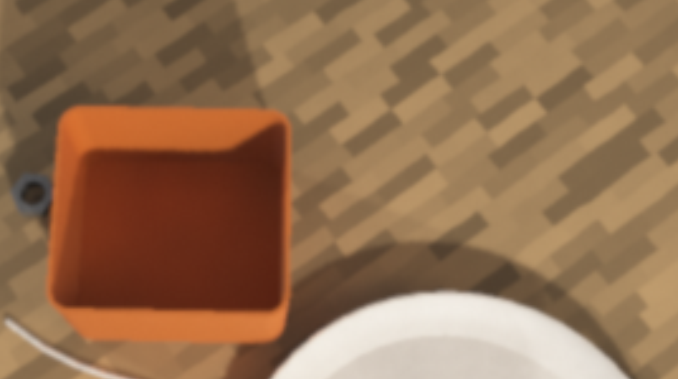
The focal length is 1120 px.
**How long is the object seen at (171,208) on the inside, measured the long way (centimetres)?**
12.9

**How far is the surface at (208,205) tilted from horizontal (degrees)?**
0

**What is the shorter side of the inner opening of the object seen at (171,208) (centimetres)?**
11.6

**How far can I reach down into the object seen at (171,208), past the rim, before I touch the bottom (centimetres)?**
9.4

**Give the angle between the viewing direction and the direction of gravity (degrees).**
17

